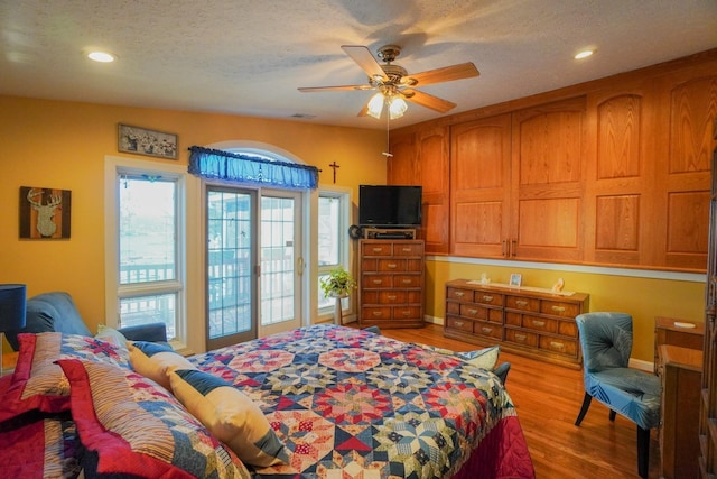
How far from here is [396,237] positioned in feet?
16.3

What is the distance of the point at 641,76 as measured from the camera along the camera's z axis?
3.35 meters

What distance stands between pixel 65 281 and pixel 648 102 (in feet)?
18.3

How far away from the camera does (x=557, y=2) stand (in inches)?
84.2

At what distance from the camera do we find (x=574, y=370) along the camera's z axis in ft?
11.5

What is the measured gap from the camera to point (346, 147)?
503 centimetres

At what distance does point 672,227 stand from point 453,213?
2329mm

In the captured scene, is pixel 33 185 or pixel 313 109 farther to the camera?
pixel 313 109

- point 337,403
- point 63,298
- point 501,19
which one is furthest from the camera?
point 63,298

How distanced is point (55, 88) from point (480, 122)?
173 inches

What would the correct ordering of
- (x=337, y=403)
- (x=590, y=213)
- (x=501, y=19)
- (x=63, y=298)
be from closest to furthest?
(x=337, y=403)
(x=501, y=19)
(x=63, y=298)
(x=590, y=213)

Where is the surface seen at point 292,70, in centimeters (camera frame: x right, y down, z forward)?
(-54, -138, 287)

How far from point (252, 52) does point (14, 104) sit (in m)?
2.04

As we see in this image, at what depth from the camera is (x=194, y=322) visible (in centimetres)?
377

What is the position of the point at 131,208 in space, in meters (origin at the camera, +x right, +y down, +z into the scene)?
(-2.24, -0.31, 3.48)

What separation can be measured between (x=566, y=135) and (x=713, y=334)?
10.9 ft

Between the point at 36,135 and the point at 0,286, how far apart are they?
2046 mm

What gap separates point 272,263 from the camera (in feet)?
14.8

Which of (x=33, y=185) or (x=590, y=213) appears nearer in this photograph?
(x=33, y=185)

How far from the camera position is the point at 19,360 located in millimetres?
1349

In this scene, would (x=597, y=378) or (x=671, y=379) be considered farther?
(x=597, y=378)

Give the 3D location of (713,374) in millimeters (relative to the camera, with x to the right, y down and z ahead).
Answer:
(1181, 448, 1171)

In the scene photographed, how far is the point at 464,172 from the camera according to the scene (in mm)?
4816
